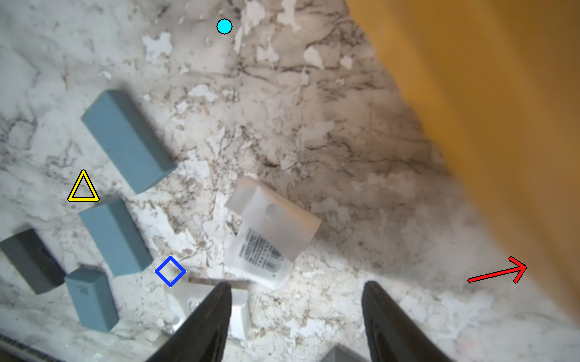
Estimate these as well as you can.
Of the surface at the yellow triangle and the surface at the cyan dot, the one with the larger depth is the surface at the yellow triangle.
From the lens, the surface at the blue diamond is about 13.5 centimeters away.
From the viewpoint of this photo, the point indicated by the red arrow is 9.2 centimeters away.
